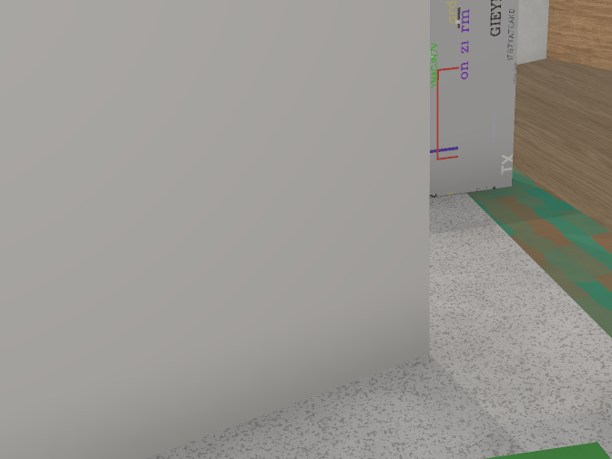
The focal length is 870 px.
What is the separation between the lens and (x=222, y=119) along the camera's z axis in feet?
0.97

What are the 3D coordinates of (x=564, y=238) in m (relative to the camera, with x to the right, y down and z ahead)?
(0.145, 0.005, 0.491)

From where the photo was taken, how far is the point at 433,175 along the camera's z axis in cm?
55.3

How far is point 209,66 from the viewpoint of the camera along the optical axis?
0.29 metres

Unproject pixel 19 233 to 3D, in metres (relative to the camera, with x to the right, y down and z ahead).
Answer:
(-0.091, 0.001, 0.271)

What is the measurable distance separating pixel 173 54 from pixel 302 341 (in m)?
0.13

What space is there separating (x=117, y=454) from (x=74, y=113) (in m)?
0.13

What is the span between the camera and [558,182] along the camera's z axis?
9.338 feet

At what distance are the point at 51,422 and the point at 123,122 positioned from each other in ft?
0.35

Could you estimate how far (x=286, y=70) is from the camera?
30.3 centimetres

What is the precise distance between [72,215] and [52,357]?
0.05m

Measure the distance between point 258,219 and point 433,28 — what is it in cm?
25.1

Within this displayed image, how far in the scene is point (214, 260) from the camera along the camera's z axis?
0.31m

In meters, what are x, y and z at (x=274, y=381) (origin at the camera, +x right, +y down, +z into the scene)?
(-0.012, 0.060, 0.343)

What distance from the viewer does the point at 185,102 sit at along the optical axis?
28.7 centimetres

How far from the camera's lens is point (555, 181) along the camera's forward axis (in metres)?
2.86

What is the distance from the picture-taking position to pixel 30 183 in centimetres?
26.8
